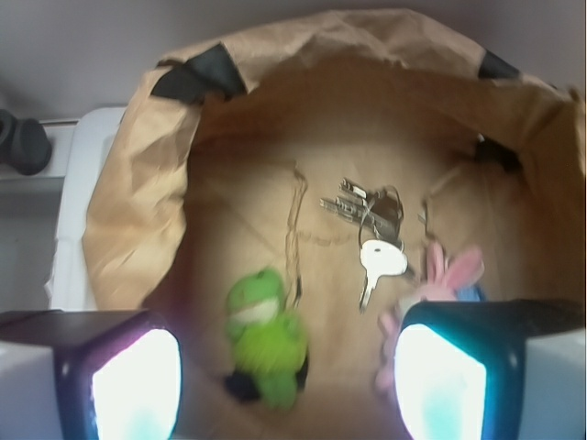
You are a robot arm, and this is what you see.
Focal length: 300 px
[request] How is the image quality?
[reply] The image is somewhat soft and blurry, with overexposed glare on the gripper pads.
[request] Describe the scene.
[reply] A camera looks down into a space lined with crumpled brown paper, held in places by black tape. A bunch of keys, a green plush toy and a pink plush rabbit lie on the paper. Two gripper fingers with glowing, bluish-white pads reach in from the lower corners.
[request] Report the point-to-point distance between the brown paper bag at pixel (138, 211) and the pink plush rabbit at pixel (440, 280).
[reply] 18.7 cm.
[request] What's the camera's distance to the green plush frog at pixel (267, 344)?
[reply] 16.7 cm.
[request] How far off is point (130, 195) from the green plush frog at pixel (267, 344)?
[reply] 10.7 cm.
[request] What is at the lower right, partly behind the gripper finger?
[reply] It is a pink plush rabbit.
